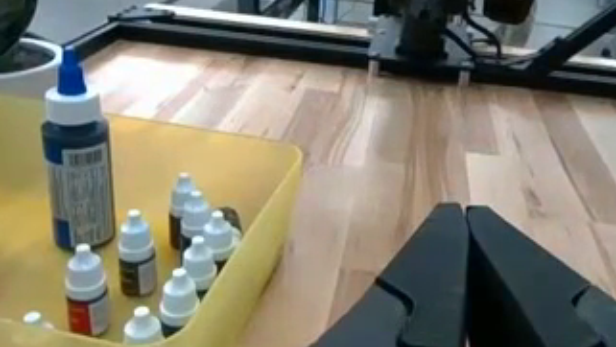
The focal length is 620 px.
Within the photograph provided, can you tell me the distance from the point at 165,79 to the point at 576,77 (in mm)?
473

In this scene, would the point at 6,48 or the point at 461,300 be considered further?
the point at 6,48

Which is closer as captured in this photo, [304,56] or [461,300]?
[461,300]

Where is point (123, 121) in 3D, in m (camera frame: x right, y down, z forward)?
(-0.113, -0.034, 0.415)

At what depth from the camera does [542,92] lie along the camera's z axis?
0.702 m

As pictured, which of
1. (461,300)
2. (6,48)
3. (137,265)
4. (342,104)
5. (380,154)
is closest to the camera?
(461,300)

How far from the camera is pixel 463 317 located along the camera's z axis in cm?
6.8

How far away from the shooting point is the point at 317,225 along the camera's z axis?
0.438 meters

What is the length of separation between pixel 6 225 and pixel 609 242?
39.7 centimetres

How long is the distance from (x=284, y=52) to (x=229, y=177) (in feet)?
1.286

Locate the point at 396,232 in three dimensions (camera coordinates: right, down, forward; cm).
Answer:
(6.2, 4.1, 43.0)

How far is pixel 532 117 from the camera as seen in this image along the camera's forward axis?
632 millimetres

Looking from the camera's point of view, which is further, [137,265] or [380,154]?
[380,154]

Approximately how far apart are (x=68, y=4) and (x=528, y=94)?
2.937 metres

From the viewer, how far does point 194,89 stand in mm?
657

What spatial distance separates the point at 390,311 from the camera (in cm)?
6.8

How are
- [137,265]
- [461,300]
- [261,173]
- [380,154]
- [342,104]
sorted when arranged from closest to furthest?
[461,300], [137,265], [261,173], [380,154], [342,104]

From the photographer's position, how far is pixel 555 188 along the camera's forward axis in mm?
496

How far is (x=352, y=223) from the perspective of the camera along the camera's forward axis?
44.0 cm

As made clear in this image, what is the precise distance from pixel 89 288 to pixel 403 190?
24.0cm

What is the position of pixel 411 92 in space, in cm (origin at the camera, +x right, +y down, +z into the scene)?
(11.5, -8.9, 67.5)

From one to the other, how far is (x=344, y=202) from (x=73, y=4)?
306.5 cm

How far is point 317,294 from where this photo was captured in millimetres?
369
